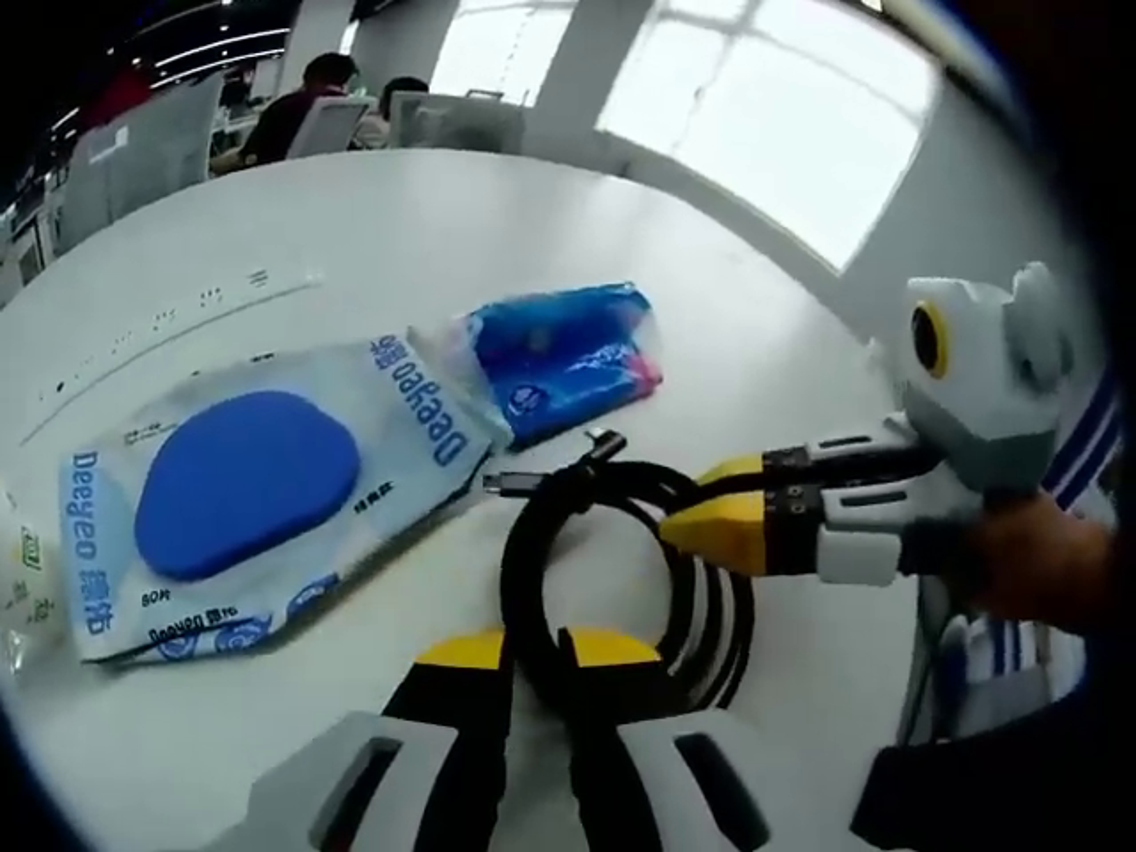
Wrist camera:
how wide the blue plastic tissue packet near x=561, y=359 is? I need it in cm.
approximately 7.5 centimeters
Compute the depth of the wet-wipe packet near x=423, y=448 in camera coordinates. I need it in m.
approximately 0.159 meters
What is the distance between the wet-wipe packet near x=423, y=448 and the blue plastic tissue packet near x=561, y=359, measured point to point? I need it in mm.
approximately 100 millimeters
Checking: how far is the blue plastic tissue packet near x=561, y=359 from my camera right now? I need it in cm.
approximately 21.7 centimeters
